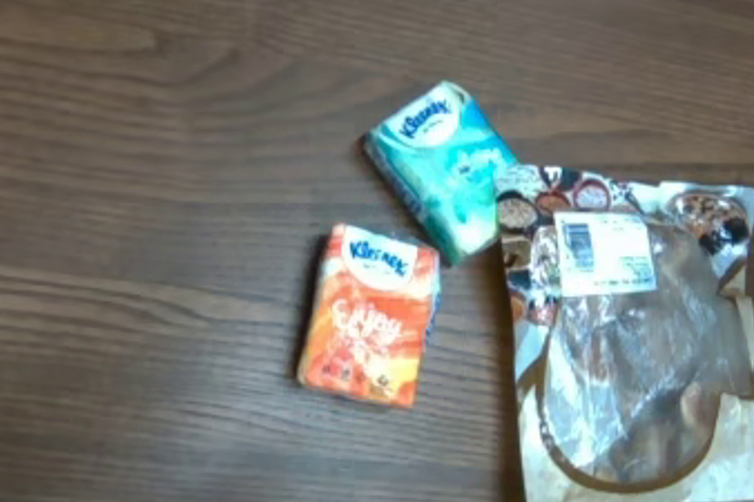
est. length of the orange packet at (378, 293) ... 2.8 inches
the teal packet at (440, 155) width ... 2.2 inches
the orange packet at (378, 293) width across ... 2.0 inches
